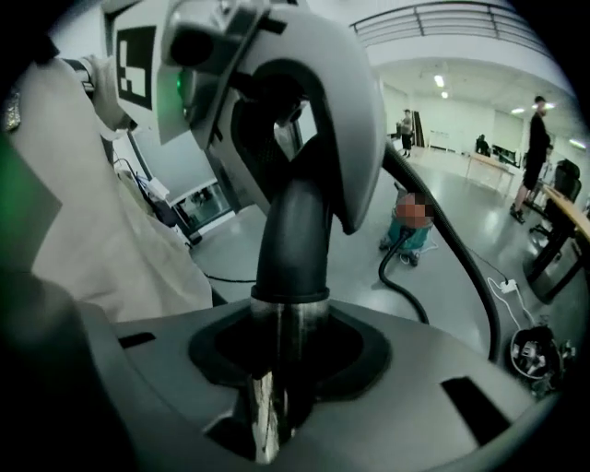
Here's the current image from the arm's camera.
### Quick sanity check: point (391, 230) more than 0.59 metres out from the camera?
Yes

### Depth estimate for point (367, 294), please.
0.864 metres

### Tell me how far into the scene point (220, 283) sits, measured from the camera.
1.264 metres

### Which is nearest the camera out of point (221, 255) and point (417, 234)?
Point (417, 234)

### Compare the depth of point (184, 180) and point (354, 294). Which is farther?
Point (184, 180)

